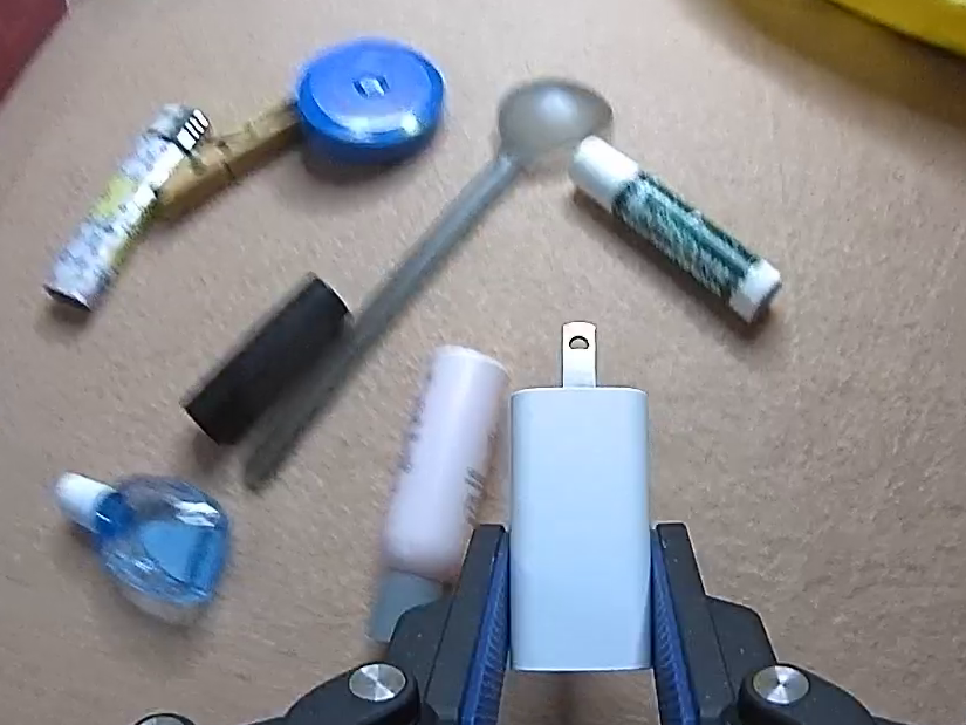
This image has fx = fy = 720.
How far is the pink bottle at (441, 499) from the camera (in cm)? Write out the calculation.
True span ≈ 2.0 cm
Edges: (395, 488), (478, 509)
Apparent span = √((478 - 395)² + (509 - 488)²) = 86 px
Depth = focal length × true span / apparent span = 720 × 2.0 / 86 = 16.7 cm
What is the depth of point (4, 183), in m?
0.224
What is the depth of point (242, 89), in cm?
24.0
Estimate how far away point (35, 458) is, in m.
0.176
